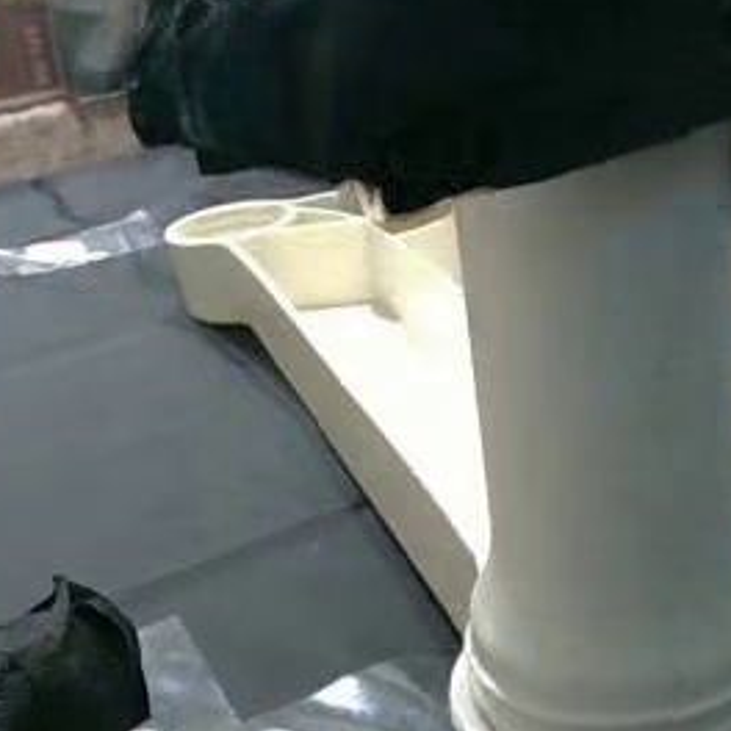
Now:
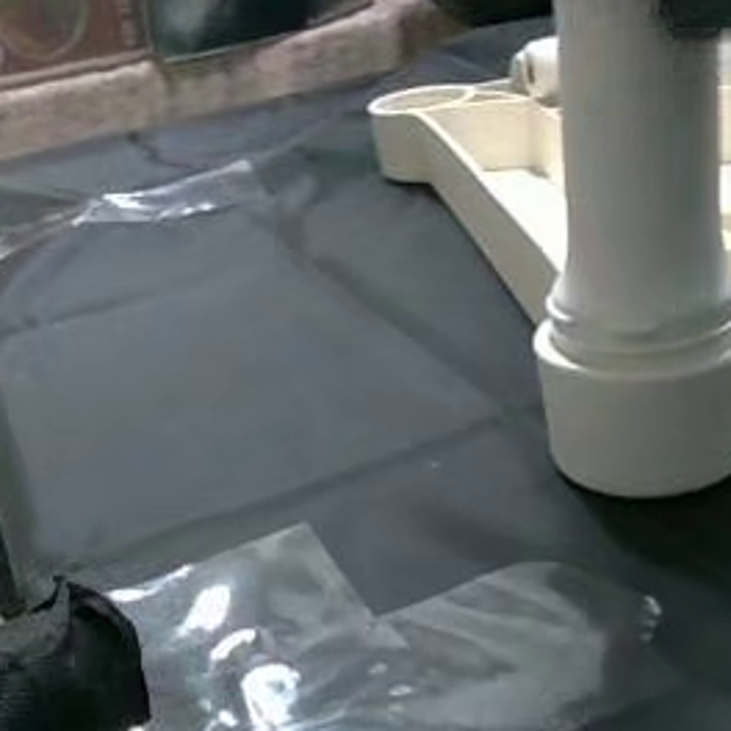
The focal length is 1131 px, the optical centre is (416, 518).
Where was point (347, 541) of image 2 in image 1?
[219, 634]
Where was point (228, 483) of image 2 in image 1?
[101, 569]
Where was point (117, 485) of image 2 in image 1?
out of view
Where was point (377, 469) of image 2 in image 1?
[257, 551]
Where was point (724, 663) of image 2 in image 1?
out of view
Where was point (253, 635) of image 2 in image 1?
out of view
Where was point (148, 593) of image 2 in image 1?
hidden
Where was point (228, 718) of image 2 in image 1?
out of view
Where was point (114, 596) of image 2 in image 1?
out of view
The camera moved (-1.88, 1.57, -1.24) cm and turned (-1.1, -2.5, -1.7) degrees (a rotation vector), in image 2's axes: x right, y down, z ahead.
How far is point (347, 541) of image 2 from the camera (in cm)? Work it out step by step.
Same point in image 1: (219, 634)
Lens distortion: small
With the camera's turn undone = (219, 634) rotated by (1.1, 2.5, 1.7) degrees = (267, 606)
Disparity in x = 267 − 347 = -80 px
Pixels from centre = 267 − 416 = -149 px
Depth = (focal length × move right − pixels from centre × move ahead) ÷ disparity = (1131 × (-1.88) − (-149) × (-1.24)) ÷ (-80) = (-2126.28 − 184.76) ÷ (-80) = -2311.04 ÷ (-80) = 28.9 cm
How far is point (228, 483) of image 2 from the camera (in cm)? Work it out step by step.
Same point in image 1: (101, 569)
Lens distortion: small
With the camera's turn undone = (101, 569) rotated by (1.1, 2.5, 1.7) degrees = (153, 538)
Disparity in x = 153 − 228 = -75 px
Pixels from centre = 153 − 416 = -263 px
Depth = (focal length × move right − pixels from centre × move ahead) ÷ disparity = (1131 × (-1.88) − (-263) × (-1.24)) ÷ (-75) = (-2126.28 − 326.12) ÷ (-75) = -2452.4 ÷ (-75) = 32.7 cm
